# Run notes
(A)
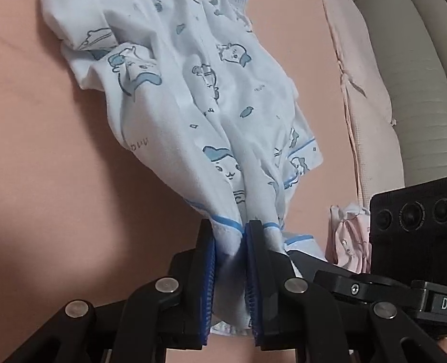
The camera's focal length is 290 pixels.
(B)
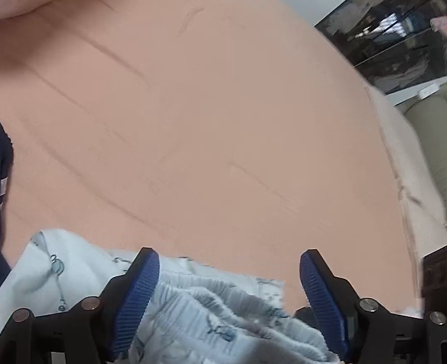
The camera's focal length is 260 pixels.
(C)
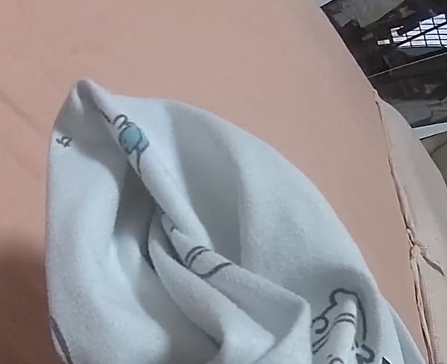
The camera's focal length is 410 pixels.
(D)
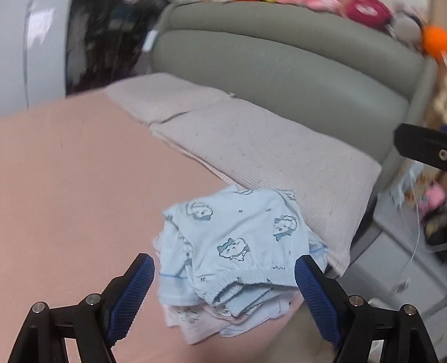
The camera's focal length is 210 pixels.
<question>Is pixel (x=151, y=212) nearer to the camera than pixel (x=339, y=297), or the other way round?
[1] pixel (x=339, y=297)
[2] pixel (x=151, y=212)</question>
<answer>1</answer>
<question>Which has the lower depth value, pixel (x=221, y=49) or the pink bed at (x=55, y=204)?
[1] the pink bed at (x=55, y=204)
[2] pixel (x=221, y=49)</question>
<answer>1</answer>
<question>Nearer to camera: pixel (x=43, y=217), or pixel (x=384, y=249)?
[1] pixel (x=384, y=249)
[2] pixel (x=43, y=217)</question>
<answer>2</answer>
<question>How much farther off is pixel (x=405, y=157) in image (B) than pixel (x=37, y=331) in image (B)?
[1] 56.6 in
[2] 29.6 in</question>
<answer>2</answer>
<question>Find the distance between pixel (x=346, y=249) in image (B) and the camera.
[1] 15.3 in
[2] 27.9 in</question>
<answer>1</answer>
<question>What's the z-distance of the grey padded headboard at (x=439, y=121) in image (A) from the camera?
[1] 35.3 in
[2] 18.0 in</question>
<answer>1</answer>
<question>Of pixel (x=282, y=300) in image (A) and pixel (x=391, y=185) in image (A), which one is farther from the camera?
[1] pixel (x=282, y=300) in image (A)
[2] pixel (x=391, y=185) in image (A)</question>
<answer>2</answer>
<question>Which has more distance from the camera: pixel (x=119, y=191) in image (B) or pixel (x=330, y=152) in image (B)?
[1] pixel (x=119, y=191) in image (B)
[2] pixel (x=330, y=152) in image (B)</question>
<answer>2</answer>
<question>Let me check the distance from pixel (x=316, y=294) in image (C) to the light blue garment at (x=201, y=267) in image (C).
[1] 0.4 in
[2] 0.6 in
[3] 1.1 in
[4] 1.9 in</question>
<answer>3</answer>
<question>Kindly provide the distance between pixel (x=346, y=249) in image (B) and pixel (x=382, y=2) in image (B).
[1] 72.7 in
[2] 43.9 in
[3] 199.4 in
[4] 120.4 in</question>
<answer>1</answer>
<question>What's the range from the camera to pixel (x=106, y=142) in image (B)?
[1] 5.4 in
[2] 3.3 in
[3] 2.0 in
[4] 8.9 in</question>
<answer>4</answer>
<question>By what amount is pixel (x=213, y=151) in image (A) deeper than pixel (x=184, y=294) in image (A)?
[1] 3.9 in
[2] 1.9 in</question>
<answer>2</answer>
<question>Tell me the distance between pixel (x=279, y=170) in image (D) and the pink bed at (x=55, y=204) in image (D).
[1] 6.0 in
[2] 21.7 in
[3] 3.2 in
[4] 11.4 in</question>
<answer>2</answer>
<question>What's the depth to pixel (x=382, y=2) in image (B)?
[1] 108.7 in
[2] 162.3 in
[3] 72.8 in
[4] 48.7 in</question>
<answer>4</answer>
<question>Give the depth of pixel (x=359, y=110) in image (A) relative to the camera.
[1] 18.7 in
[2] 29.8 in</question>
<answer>2</answer>
